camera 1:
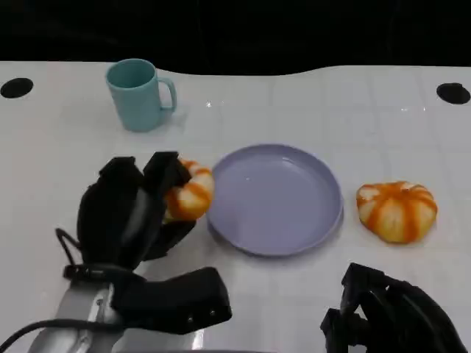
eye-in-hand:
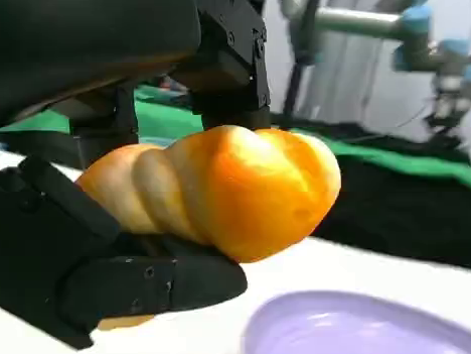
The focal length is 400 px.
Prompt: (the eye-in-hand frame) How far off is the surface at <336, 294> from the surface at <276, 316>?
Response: 60 mm

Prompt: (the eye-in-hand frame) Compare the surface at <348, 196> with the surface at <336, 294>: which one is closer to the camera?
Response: The surface at <336, 294>

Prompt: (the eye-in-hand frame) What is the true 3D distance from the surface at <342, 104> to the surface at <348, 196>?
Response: 967 mm

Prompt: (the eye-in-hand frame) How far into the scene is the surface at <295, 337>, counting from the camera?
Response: 273 mm

